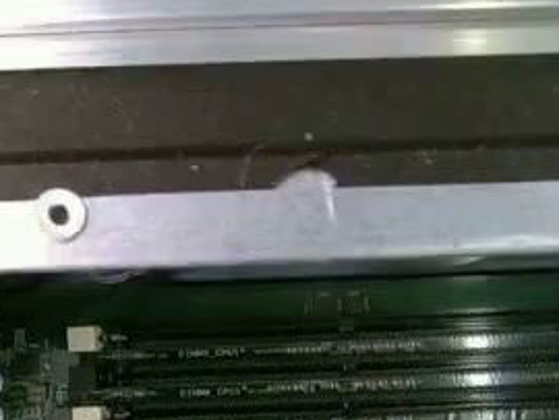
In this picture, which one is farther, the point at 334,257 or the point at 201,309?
the point at 201,309

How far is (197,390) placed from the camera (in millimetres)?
217

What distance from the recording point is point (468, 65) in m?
0.080

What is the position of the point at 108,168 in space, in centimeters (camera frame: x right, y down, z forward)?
(-1.6, -0.4, 7.5)

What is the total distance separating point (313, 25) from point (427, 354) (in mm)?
110

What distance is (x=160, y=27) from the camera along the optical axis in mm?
260

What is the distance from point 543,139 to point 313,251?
0.024m

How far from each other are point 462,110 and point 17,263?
0.142ft

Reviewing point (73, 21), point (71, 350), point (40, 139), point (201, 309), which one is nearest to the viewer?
point (40, 139)

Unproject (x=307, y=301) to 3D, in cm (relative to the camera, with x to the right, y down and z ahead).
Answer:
(0.7, 2.5, 22.6)

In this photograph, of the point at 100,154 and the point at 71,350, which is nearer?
the point at 100,154

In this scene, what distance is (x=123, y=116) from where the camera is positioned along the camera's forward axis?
75mm

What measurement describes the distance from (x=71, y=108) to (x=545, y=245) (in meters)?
0.046

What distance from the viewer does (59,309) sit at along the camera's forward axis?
0.216m

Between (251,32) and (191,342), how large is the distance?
0.339ft

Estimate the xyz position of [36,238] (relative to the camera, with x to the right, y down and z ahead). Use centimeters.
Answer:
(-2.2, 0.3, 7.3)

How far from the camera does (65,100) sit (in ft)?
0.242

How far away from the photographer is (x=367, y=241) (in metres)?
0.078

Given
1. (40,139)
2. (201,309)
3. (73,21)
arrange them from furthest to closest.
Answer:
(73,21), (201,309), (40,139)

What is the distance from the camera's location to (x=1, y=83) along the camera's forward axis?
7.3 centimetres

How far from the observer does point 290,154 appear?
3.05 inches

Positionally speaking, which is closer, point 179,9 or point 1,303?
point 1,303
